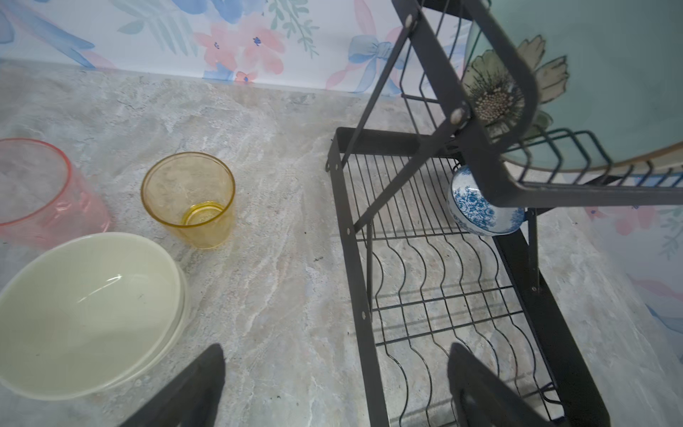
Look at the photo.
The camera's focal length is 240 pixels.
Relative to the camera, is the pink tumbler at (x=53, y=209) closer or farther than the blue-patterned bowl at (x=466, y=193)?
Closer.
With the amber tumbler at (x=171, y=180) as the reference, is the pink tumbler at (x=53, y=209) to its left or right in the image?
Left.
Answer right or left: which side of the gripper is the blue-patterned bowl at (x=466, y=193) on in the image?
Right.
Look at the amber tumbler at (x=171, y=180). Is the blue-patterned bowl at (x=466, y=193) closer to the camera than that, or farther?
Farther.
